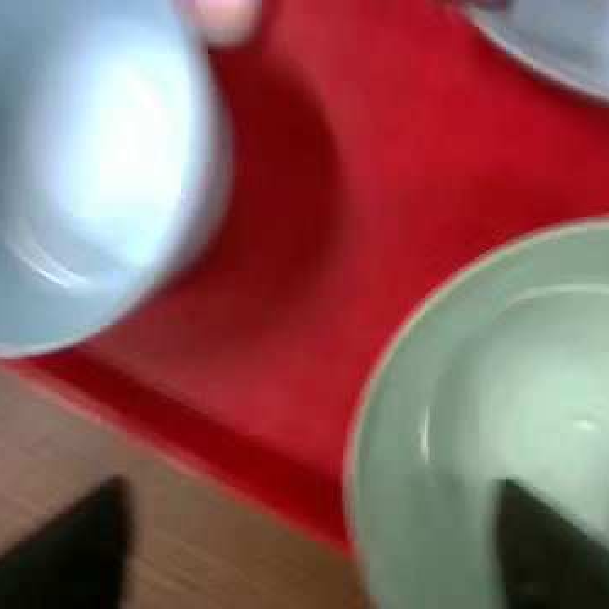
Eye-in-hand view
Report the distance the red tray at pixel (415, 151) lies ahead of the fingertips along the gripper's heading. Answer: 9.1 centimeters
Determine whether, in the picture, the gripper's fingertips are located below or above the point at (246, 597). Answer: above
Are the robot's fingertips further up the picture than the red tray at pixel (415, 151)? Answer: no
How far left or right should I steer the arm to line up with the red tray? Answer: 3.0 centimeters to the right
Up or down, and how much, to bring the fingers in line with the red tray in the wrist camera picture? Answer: 4.5 centimeters up
